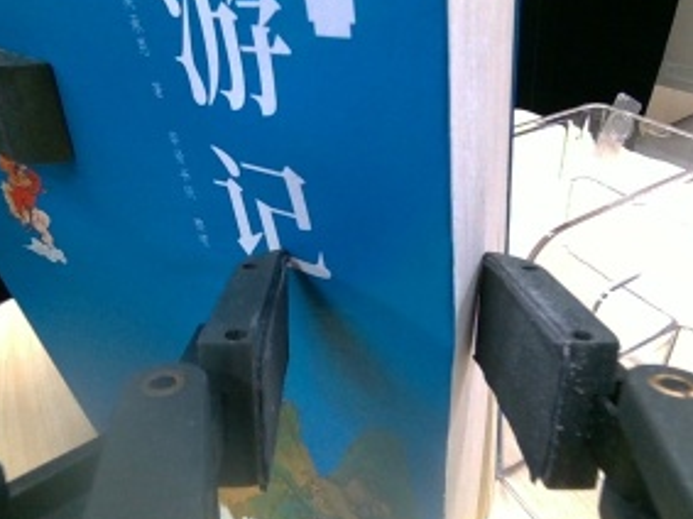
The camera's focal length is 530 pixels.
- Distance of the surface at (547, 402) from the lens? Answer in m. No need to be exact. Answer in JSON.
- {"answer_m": 0.07}
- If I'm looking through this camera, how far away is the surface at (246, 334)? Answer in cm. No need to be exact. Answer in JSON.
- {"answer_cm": 7}
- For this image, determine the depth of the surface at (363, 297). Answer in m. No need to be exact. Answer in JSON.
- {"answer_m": 0.09}
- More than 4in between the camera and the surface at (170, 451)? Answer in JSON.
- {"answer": false}
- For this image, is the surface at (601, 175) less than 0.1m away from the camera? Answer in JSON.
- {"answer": false}
